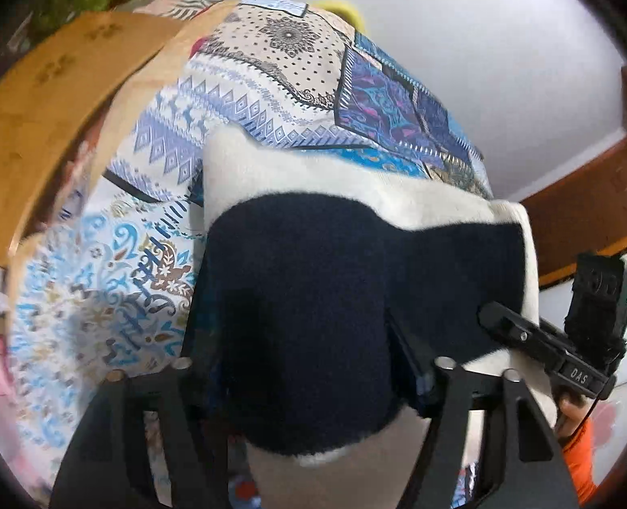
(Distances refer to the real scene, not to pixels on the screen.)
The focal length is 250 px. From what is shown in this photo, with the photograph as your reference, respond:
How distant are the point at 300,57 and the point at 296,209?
1.195 ft

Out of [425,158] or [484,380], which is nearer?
[484,380]

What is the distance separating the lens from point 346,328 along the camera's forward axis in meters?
0.092

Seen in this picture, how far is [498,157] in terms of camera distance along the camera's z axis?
4.710ft

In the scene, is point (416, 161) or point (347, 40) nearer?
point (416, 161)

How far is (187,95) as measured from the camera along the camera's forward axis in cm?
19.2

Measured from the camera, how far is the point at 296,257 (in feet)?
0.331

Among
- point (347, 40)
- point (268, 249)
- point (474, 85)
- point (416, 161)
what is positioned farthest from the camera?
point (474, 85)

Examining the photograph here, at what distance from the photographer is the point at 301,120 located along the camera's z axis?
0.304 meters

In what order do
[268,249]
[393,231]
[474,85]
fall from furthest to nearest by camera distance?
1. [474,85]
2. [393,231]
3. [268,249]

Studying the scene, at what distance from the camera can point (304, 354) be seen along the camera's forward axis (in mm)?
84

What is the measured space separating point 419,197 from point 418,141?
30.6 centimetres

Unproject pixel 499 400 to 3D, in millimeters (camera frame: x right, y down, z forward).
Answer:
(63, 50, 55)

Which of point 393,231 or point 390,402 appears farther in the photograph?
point 393,231

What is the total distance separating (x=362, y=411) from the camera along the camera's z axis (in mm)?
77

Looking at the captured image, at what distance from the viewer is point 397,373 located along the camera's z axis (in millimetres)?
85

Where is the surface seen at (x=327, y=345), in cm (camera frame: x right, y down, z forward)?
(0.5, 3.4, 8.7)

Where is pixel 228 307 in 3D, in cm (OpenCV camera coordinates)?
(-3.4, 2.1, 9.2)

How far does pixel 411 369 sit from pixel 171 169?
0.743ft

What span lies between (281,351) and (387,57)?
0.694m

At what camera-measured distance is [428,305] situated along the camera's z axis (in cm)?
11.6

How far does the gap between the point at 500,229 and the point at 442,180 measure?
217 mm

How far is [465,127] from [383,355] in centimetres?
179.1
